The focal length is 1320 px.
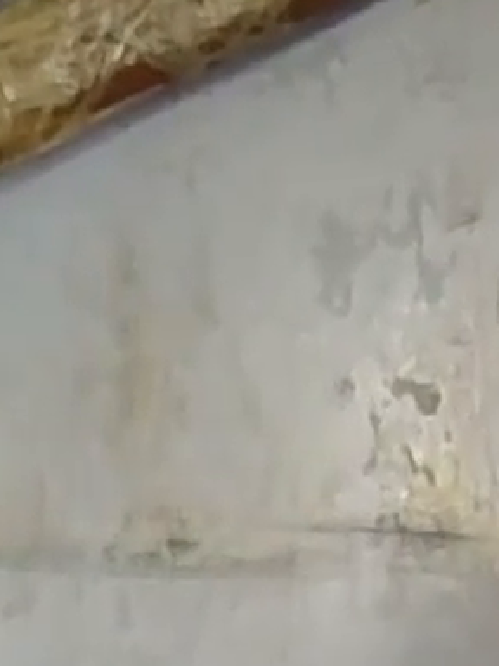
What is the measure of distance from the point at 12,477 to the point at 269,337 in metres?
0.065

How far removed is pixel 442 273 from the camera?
0.313m

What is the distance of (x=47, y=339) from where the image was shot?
312 mm

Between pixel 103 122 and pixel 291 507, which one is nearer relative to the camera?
pixel 291 507

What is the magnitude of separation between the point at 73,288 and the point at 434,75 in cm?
10.6

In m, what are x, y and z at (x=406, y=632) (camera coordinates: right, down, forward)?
(0.034, 0.064, 0.285)

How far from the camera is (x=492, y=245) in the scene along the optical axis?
12.38 inches

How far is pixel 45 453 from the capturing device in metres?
0.304

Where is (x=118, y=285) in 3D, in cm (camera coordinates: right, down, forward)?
(-3.1, -1.1, 31.6)

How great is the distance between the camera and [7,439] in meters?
0.305

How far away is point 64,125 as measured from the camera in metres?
0.323

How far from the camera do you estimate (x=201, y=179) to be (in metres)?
0.323

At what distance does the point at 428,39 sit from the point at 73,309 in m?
0.115

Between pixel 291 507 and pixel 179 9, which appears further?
pixel 179 9

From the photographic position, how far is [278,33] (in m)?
0.332

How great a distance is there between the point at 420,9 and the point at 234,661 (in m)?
0.171

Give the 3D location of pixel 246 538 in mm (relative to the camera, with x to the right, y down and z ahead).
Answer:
(0, 45, 294)

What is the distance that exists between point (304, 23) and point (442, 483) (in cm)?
12.3

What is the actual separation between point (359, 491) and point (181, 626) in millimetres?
48

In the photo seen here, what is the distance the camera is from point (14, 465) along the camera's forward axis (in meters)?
0.303

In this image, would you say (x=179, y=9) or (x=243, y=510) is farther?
(x=179, y=9)
